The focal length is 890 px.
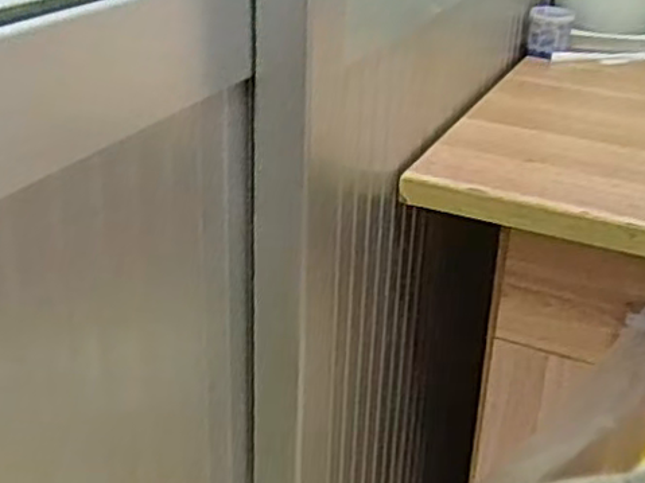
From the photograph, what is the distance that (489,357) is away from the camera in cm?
79.1

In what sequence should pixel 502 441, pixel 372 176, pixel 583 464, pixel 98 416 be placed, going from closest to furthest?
pixel 98 416, pixel 372 176, pixel 583 464, pixel 502 441

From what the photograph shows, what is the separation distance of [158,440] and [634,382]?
0.380 metres

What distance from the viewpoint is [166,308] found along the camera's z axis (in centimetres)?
49.8

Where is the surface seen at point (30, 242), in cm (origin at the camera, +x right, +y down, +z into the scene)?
(-12.6, 0.0, 38.5)

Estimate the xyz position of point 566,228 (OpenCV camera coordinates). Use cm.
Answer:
(18.5, -1.0, 66.5)

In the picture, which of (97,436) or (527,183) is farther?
(527,183)

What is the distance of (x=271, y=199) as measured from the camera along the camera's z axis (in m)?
0.551

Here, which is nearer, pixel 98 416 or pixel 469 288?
pixel 98 416

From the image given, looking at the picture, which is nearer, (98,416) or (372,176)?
(98,416)

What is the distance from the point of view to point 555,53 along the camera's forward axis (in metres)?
1.025

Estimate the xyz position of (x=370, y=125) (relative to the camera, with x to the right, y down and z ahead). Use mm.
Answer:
(35, -83, 635)

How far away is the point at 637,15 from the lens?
3.439 ft

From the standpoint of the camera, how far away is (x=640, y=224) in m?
0.633

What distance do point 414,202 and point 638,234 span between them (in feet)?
0.575

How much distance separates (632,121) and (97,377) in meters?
0.613

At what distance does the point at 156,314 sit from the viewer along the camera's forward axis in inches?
19.31

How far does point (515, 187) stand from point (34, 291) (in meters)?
0.420

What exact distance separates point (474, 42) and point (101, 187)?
0.545m

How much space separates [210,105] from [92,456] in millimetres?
199

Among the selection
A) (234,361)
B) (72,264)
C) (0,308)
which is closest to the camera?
(0,308)

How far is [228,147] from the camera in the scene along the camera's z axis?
0.518 metres

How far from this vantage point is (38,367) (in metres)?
0.412
